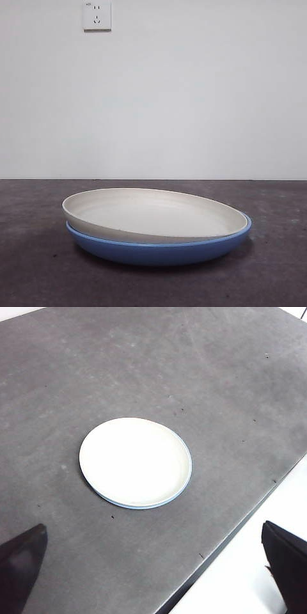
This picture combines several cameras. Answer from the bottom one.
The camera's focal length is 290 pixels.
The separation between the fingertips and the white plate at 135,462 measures 17.2 inches.
